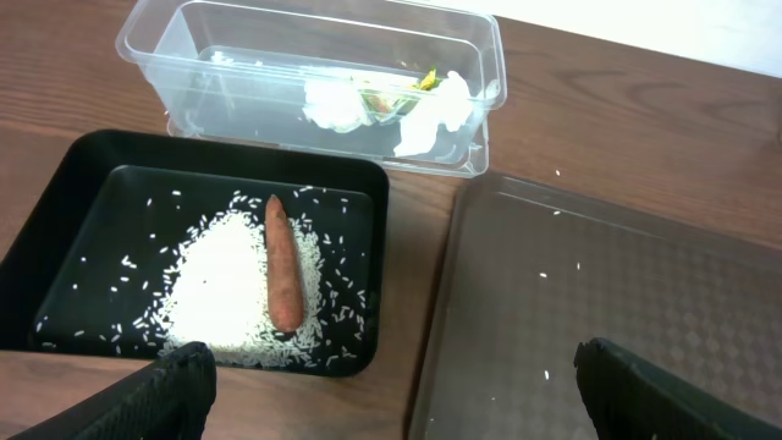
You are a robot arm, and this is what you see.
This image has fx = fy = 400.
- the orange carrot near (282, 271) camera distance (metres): 0.313
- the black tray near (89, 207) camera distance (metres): 0.342
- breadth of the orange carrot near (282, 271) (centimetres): 2.4
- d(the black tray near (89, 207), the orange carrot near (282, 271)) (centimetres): 18.7
